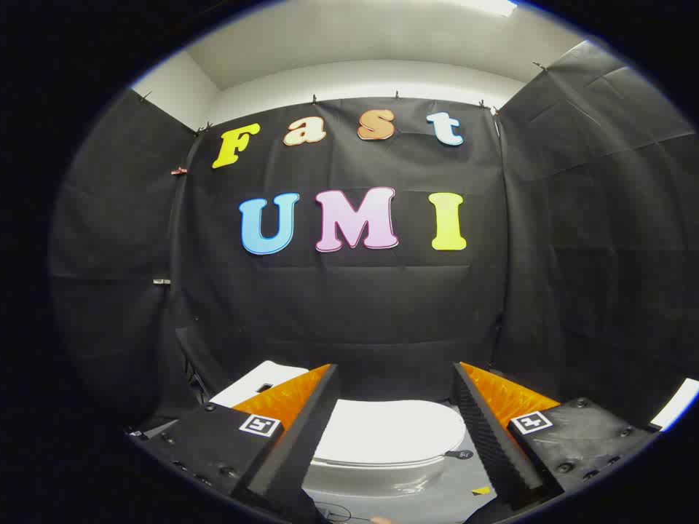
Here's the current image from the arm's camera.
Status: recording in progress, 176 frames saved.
Q1. Order the spot at pixel (455, 338) and the spot at pixel (574, 207) by distance to the camera: which is closest?
A1. spot at pixel (574, 207)

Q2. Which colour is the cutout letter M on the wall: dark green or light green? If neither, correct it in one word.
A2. Pink

Q3. Tell me if the spot at pixel (290, 359) is nearer to the camera than 20 in. Reply YES or NO.
A3. NO

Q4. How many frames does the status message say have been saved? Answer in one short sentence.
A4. The status message says 176 frames have been saved.

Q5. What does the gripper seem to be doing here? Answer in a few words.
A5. Approaching a white rounded object

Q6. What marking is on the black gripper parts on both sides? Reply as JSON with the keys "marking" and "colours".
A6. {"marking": "square fiducial tag", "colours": ["black", "white"]}

Q7. Give me the range from the camera to the spot at pixel (391, 431). [inches] Just the number.
A7. 19.1

